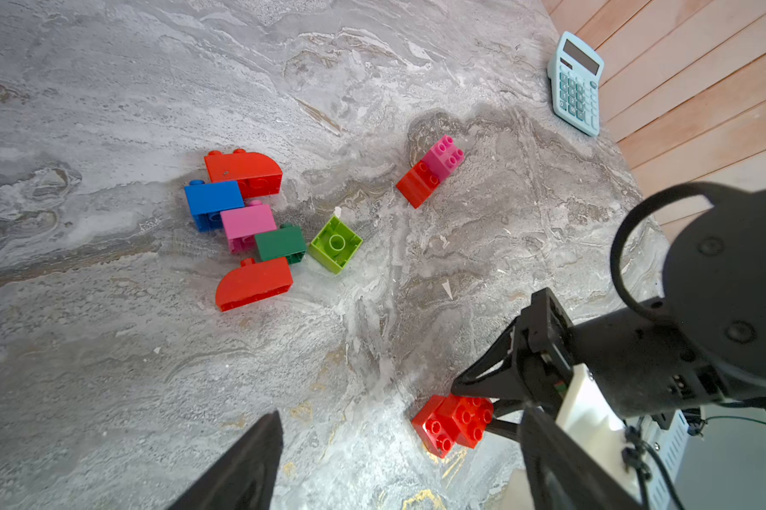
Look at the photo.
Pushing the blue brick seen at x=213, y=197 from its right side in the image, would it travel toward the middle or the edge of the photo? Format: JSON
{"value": "the edge"}
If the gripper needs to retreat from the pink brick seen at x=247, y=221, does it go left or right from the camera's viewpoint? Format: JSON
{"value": "right"}
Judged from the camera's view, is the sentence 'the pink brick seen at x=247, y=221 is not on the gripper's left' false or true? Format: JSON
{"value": "false"}
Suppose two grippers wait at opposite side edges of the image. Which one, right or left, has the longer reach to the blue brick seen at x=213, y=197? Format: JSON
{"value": "right"}
